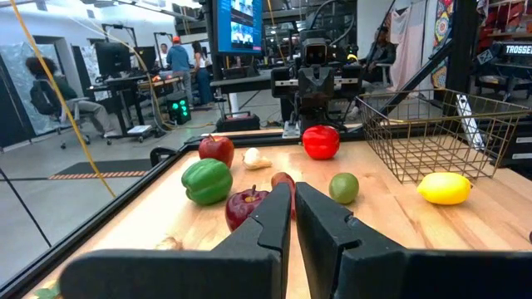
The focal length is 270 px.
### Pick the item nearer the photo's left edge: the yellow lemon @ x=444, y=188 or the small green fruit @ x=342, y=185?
the small green fruit

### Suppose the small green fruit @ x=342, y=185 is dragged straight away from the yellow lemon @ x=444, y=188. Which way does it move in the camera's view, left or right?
left

